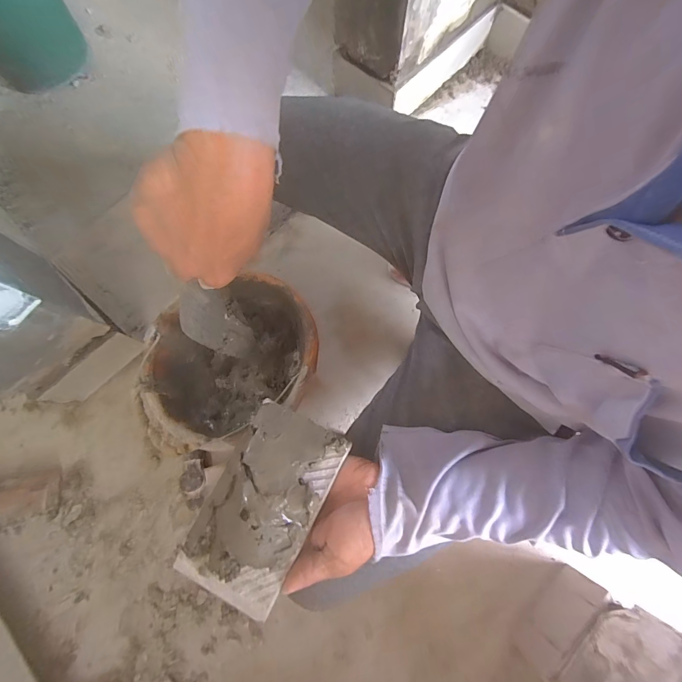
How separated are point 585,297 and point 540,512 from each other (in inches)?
7.13

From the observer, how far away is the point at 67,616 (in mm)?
556

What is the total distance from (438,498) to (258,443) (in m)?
0.163

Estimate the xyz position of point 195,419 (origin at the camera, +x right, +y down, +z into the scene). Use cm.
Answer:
(-22.3, 12.1, 52.4)

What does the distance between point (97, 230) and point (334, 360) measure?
1.859ft

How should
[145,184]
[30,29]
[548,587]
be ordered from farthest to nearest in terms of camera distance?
[30,29]
[548,587]
[145,184]

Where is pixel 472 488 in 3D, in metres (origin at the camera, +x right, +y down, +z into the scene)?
(0.114, 0.128, 0.296)

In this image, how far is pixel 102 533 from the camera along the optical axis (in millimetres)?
581

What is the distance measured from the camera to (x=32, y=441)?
618mm

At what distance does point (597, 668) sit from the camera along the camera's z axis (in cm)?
40.8

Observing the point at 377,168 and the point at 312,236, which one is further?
the point at 312,236

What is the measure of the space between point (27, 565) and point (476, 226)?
84.0cm

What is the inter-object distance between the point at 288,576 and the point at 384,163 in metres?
0.457

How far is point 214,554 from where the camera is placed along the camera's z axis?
27.8 cm

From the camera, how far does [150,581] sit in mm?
570

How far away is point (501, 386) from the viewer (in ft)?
1.081

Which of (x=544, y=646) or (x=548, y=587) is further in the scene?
(x=548, y=587)

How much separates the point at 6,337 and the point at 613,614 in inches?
33.22

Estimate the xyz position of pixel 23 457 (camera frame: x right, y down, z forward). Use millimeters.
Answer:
(-569, 208, 612)

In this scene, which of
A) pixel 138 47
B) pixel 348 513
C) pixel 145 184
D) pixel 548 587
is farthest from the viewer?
pixel 138 47

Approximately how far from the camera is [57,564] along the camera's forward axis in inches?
22.54

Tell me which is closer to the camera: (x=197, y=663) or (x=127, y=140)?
(x=197, y=663)

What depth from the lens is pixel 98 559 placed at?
0.573 metres
